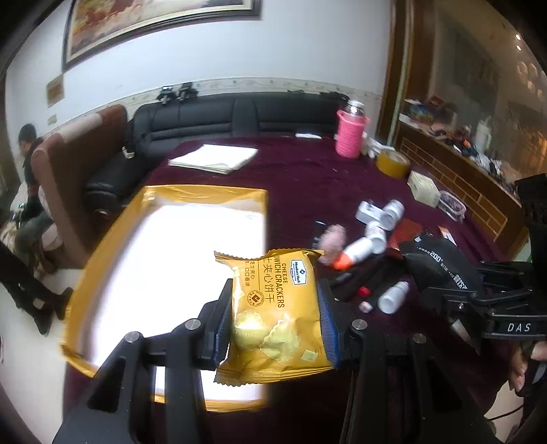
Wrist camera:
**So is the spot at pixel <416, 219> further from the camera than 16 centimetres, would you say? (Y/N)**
Y.

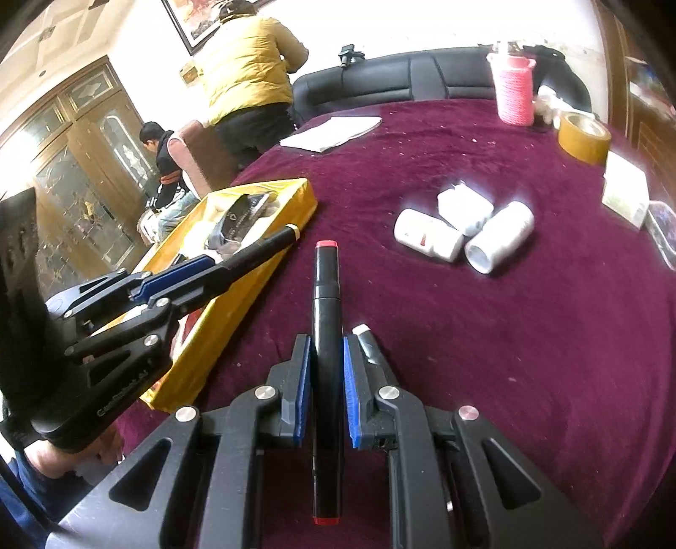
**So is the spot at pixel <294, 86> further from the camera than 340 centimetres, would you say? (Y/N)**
N.

